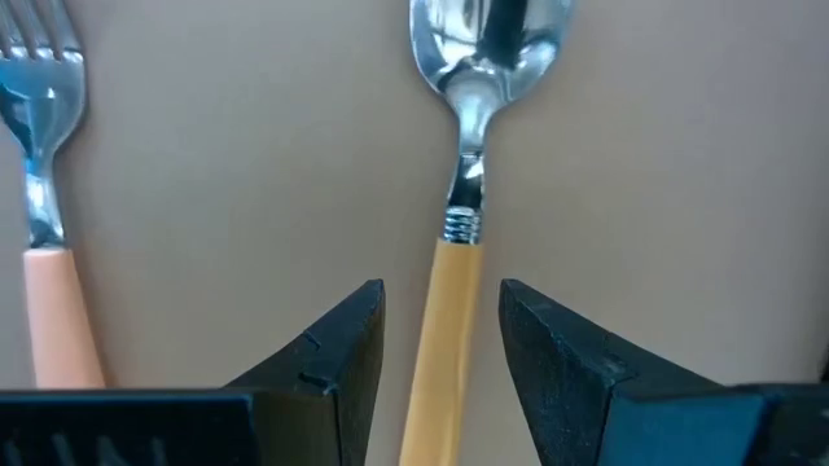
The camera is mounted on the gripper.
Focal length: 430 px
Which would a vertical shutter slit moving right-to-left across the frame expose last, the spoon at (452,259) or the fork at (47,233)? The fork
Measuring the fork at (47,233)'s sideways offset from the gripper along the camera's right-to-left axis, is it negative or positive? Positive
